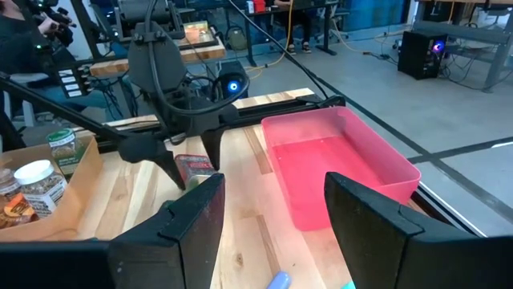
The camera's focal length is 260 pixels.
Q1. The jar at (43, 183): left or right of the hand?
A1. I'm going with left.

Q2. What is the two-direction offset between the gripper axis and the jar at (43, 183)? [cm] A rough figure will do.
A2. Move the gripper 33 cm to the left and 13 cm down.

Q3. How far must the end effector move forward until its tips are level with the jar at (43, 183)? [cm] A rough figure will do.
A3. Around 25 cm to go.

